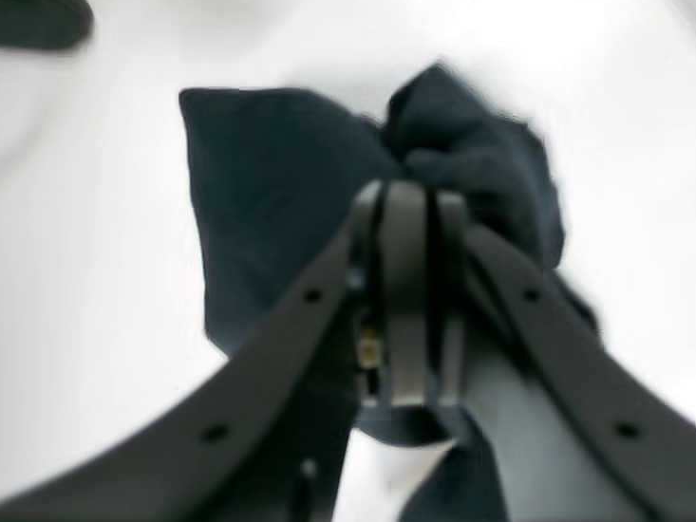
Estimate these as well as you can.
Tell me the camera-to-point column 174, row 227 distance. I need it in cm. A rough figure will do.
37cm
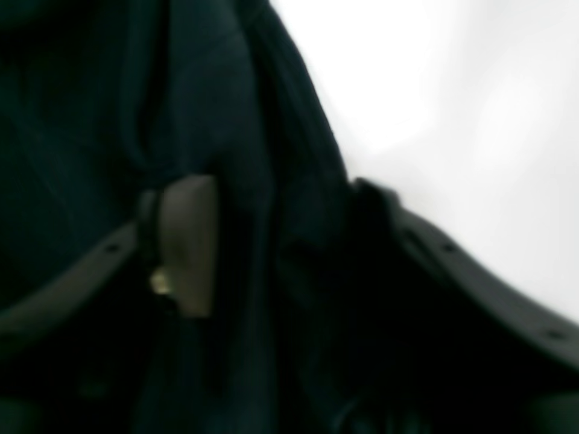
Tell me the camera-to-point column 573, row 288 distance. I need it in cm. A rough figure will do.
9cm
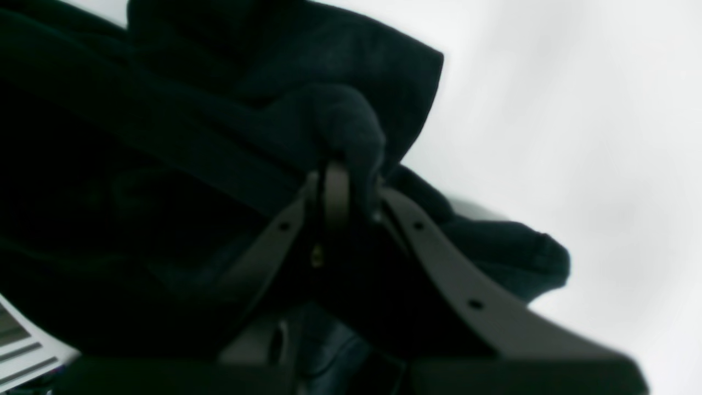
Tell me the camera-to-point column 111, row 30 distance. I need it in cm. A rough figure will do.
15cm
